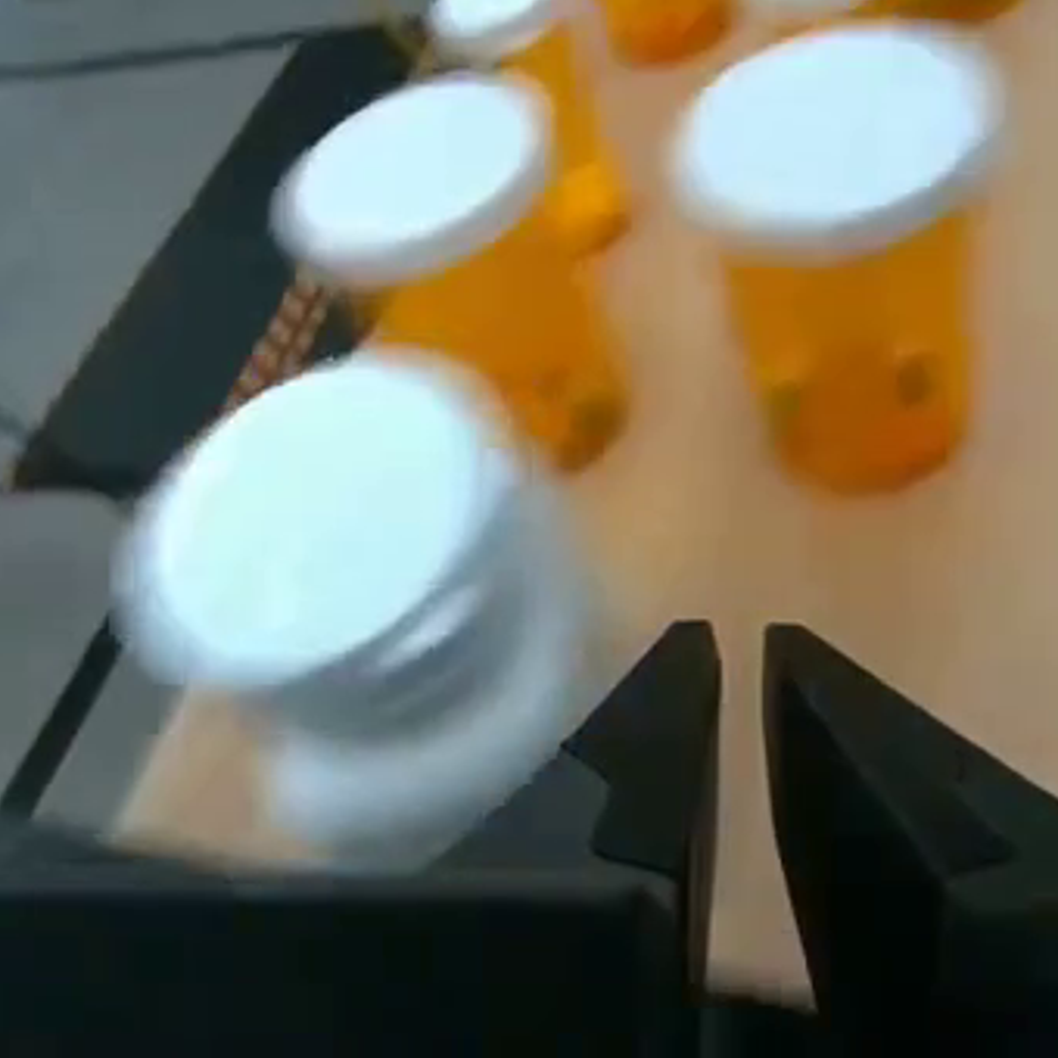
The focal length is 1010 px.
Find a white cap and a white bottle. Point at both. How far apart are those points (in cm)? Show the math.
White cap: at (835, 141), depth ~ 13.7 cm
White bottle: at (343, 577), depth ~ 9.8 cm
Difference across the image ~ 7.9 cm
Depth difference = 13.7 - 9.8 = 3.9 cm
Distance = sqrt(difference across the image**2 + depth difference**2) = sqrt(7.9**2 + 3.9**2) = 8.8 cm
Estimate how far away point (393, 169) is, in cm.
16.0
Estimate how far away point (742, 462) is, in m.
0.187
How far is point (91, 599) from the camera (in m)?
1.670
